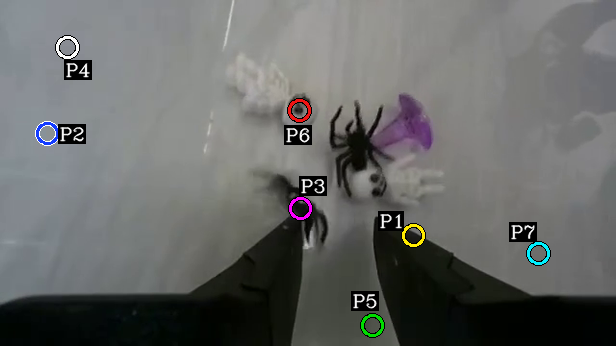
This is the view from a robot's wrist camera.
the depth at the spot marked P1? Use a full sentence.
From the viewpoint of this photo, the spot marked P1 is 8.9 cm away.

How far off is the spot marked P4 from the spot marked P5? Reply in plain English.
Straight-line distance, the spot marked P5 to the spot marked P4: 14.4 cm.

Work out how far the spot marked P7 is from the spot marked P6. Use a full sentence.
The direct distance between the spot marked P7 and the spot marked P6 works out to 11.5 cm.

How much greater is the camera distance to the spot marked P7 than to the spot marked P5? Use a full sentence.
The front-to-back separation from the spot marked P5 back to the spot marked P7 is 2.0 cm.

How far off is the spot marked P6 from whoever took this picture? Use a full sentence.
From the viewpoint of this photo, the spot marked P6 is 11.2 cm away.

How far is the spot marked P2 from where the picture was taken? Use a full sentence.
The depth of the spot marked P2 is 10.0 cm.

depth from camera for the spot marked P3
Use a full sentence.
The camera sees the spot marked P3 at a depth of 11.1 cm.

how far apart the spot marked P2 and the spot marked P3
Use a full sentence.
The spot marked P2 and the spot marked P3 sit about 8.6 cm from each other.

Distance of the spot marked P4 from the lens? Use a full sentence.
In camera coordinates, the spot marked P4 has a depth of 10.7 cm.

